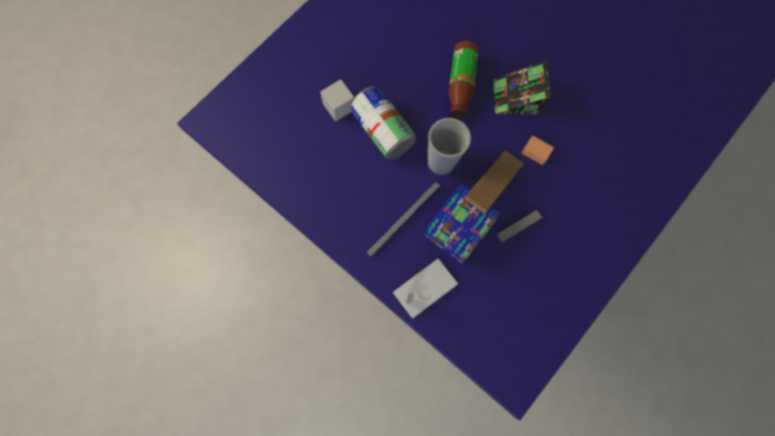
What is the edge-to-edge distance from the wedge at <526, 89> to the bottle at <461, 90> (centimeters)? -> 4.4 centimetres
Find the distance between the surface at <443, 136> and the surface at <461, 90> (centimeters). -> 10.4 centimetres
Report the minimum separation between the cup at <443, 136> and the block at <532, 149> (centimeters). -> 12.5 centimetres
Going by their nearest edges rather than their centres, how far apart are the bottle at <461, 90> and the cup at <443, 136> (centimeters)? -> 6.2 centimetres
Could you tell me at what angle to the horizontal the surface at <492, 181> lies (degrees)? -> 24 degrees
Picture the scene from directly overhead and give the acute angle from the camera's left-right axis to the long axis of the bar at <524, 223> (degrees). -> 32 degrees
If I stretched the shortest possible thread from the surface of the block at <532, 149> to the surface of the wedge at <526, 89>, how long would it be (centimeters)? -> 5.5 centimetres
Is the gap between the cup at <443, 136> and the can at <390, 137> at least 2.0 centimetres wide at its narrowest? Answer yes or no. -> yes
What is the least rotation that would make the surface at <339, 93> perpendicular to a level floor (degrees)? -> 90 degrees
